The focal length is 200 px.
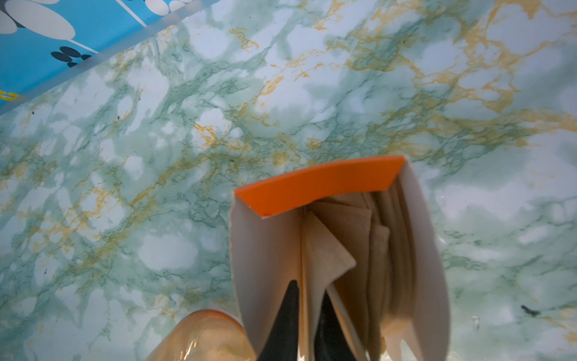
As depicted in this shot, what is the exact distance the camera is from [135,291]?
23.2cm

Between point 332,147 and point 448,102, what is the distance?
91 millimetres

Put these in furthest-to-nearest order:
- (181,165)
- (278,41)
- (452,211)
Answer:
1. (181,165)
2. (278,41)
3. (452,211)

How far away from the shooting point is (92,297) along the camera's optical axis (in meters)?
0.25

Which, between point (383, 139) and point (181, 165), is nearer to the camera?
point (383, 139)

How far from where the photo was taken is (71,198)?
0.28 metres

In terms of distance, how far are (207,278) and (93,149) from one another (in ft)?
0.77

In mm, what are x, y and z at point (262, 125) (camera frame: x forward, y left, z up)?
(195, 41, 45)

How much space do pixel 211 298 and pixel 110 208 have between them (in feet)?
0.58

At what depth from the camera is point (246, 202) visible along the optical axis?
0.07m

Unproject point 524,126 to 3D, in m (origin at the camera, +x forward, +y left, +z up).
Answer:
(0.137, -0.149, 0.031)

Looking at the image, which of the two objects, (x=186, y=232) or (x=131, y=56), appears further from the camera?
(x=131, y=56)

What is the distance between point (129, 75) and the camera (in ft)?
0.84

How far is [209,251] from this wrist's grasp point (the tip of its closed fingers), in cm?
15.0

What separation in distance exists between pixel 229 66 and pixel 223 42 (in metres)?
0.03

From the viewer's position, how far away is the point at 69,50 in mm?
304

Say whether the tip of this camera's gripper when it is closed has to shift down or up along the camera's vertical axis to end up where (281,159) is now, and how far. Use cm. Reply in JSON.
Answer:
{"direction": "up", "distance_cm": 6.5}

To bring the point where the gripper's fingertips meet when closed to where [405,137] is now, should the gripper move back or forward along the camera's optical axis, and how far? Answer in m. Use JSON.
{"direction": "forward", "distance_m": 0.064}

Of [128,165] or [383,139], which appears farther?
[128,165]

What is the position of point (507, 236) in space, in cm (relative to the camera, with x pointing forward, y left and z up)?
(13.6, -13.6, -3.9)

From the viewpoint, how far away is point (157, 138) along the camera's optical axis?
0.23 meters

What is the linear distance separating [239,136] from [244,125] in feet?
0.04

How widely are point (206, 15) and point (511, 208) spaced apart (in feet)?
1.07

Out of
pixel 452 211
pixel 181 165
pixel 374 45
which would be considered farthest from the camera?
pixel 181 165

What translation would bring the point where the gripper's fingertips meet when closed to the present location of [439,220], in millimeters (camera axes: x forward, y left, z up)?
(54, -99, 20)

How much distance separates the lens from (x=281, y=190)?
0.06m

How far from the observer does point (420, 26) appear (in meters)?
0.16
